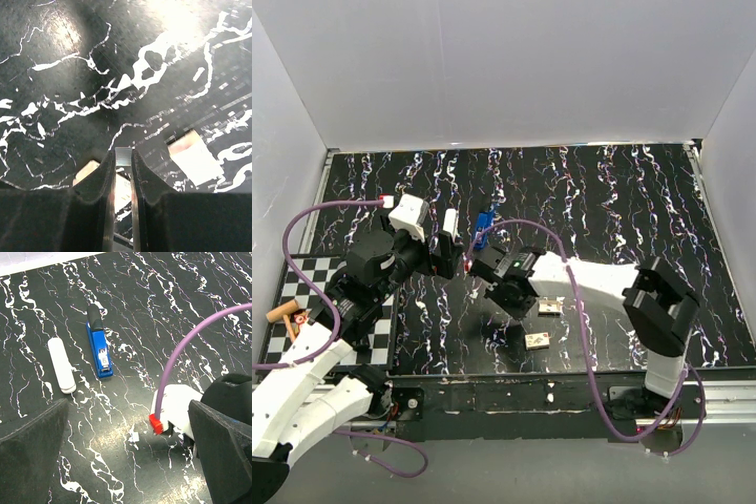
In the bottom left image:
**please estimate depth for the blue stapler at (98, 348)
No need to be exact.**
Roughly 42 centimetres

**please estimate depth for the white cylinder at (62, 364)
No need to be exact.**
Roughly 39 centimetres

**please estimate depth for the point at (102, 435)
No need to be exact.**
Roughly 38 centimetres

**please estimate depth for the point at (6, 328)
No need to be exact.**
Roughly 46 centimetres

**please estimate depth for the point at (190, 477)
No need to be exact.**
Roughly 37 centimetres

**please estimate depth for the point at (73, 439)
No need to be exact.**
Roughly 38 centimetres

